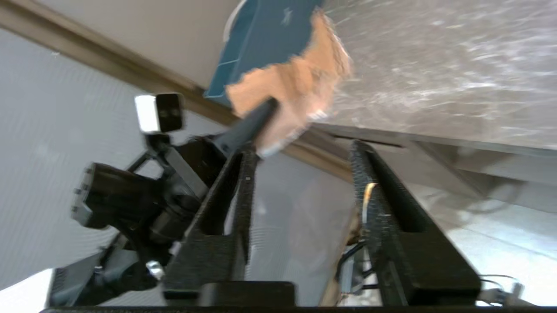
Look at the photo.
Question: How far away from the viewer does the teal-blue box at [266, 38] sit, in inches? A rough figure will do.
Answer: 27 inches

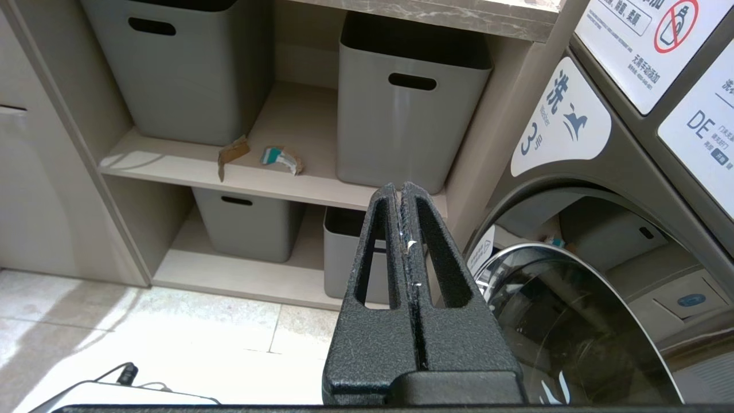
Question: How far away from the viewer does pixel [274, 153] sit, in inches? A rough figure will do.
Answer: 31 inches

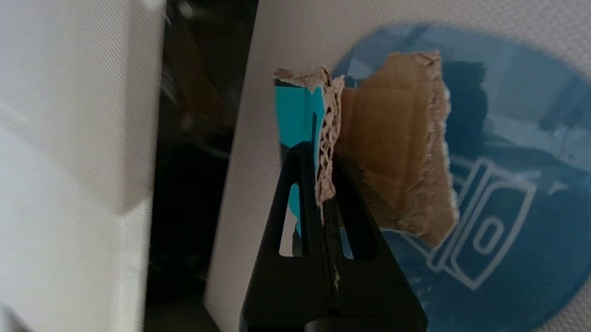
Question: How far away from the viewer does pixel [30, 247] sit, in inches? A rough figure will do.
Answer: 7 inches

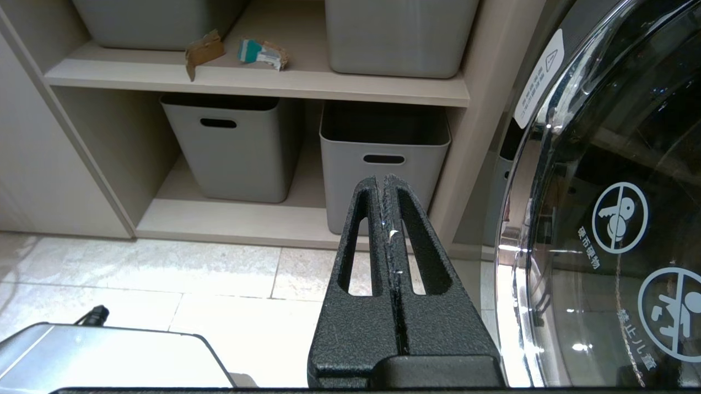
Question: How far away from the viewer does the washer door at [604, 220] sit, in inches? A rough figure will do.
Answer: 10 inches

